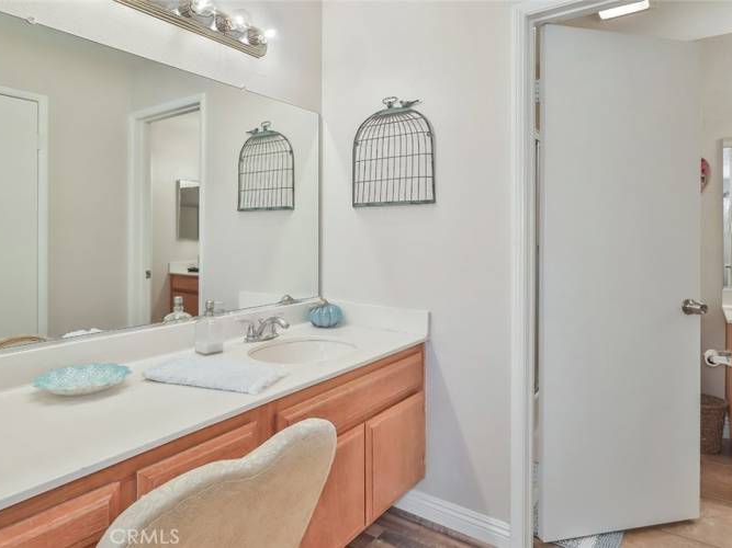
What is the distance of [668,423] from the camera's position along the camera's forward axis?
6.33ft

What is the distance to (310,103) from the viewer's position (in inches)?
84.9

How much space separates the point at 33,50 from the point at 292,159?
42.3 inches

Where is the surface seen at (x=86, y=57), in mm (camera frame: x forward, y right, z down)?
(1320, -841, -651)

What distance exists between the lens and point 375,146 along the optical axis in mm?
2046

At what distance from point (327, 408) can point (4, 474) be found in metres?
0.82

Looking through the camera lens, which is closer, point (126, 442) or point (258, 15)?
point (126, 442)

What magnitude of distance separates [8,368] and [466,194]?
63.4 inches

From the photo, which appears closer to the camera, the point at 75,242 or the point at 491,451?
the point at 75,242

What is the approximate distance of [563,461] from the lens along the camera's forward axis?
1883 millimetres

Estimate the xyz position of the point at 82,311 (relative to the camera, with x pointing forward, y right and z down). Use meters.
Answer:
(1.33, -0.86, 0.11)

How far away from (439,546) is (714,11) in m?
2.97

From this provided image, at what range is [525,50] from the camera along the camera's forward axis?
1716 millimetres

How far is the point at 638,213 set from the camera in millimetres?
1868

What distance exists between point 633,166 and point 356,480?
1.58m

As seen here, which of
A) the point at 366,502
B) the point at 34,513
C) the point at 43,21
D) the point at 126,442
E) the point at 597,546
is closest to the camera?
the point at 34,513

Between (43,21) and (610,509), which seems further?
(610,509)

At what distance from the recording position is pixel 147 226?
151cm

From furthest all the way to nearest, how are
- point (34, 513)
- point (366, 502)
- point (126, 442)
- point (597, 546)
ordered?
point (597, 546)
point (366, 502)
point (126, 442)
point (34, 513)

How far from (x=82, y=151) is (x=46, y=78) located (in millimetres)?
211

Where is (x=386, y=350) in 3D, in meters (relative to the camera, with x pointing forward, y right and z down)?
(1.68, 0.07, 0.28)

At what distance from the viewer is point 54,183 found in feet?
4.10

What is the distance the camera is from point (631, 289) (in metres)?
1.88
